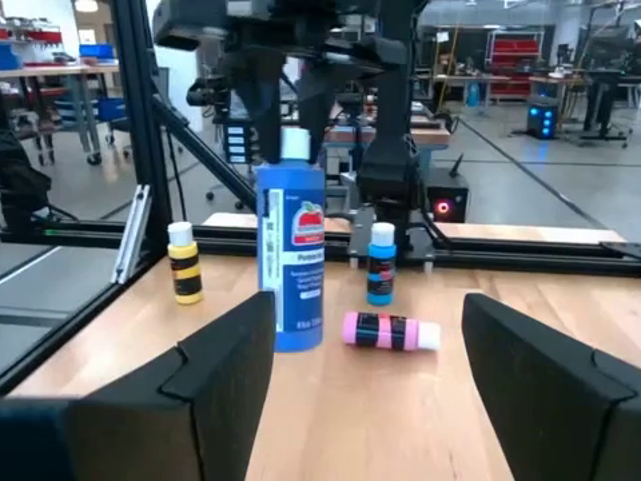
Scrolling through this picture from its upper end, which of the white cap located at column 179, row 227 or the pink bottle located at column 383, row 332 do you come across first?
the white cap
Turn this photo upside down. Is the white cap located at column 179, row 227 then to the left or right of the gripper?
right
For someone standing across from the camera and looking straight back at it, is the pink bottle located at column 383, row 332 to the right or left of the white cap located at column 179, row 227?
left
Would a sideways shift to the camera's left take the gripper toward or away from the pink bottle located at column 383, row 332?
away from
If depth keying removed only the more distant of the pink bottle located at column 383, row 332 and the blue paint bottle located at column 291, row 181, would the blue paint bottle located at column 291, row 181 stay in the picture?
yes
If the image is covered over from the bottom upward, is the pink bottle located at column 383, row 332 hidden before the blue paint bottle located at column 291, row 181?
yes
